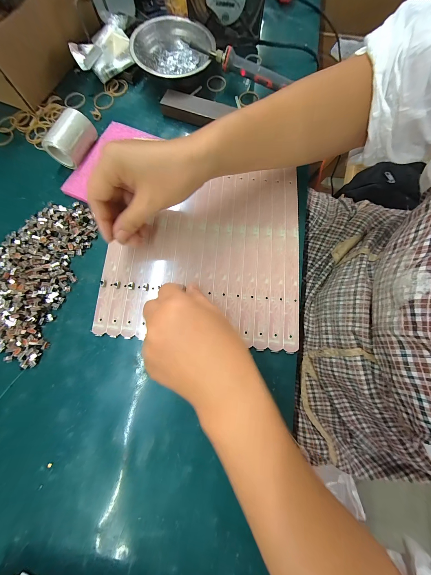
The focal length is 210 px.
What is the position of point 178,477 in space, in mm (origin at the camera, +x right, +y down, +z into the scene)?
(-38, 192, 211)

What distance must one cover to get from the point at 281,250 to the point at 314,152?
11.9cm

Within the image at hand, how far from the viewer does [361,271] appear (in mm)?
281

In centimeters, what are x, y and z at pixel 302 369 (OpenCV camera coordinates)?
(13.9, 13.1, 33.4)

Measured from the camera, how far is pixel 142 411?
0.738 feet

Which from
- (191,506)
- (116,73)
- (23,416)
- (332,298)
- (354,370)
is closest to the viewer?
(191,506)

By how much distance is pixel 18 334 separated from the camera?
239mm

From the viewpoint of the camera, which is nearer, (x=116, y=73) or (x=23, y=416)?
(x=23, y=416)

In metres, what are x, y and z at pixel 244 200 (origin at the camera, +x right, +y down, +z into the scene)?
(0.040, -0.117, 0.281)

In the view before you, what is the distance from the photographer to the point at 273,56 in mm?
360

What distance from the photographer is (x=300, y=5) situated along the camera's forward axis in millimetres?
384

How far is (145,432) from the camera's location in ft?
0.722

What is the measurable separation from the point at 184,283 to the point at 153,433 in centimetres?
16.5

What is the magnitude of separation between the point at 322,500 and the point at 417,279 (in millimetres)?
186

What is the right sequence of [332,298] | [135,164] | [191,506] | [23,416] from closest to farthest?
[135,164] → [191,506] → [23,416] → [332,298]

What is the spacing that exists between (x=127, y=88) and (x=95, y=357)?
1.432ft

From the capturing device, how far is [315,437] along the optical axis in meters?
0.296

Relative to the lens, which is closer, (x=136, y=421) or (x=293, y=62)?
(x=136, y=421)

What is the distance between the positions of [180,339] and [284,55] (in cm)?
50.3

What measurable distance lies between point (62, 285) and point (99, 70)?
0.354m

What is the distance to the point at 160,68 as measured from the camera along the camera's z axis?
0.361m

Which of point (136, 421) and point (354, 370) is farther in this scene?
point (354, 370)

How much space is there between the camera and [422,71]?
16.9 centimetres
